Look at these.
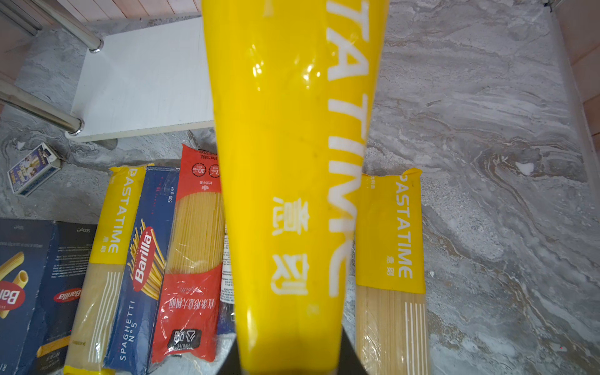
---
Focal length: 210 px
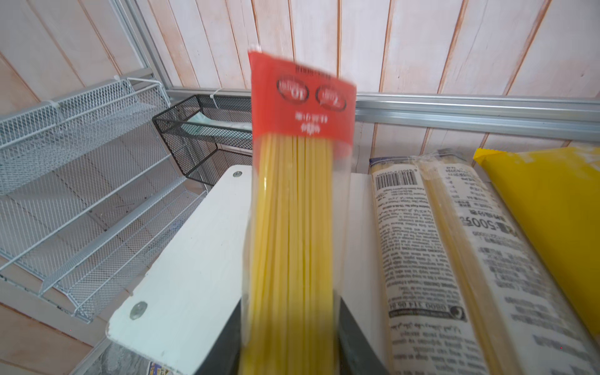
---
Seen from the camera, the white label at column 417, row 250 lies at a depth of 133 millimeters.
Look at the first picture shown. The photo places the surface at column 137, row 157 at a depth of 398 millimeters.
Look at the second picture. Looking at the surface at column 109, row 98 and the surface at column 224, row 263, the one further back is the surface at column 109, row 98.
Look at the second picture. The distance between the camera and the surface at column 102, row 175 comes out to 466 millimeters.
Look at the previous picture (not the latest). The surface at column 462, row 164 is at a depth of 306 millimeters.
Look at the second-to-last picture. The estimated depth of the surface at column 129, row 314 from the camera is 288 millimeters.
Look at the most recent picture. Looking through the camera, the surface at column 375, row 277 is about 150 millimeters away.
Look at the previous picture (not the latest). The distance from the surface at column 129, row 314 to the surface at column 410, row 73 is 550 millimeters.
